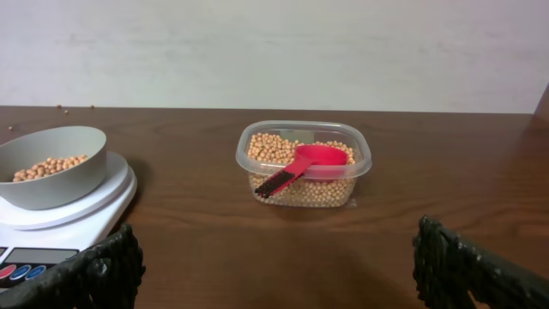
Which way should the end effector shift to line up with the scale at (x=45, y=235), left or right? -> From what I can see, left.
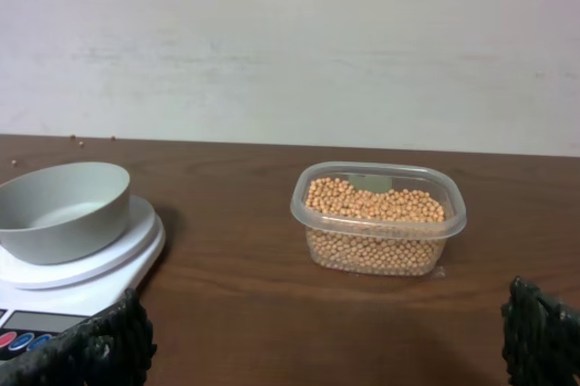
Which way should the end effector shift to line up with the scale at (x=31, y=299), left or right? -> From what I can see, left.
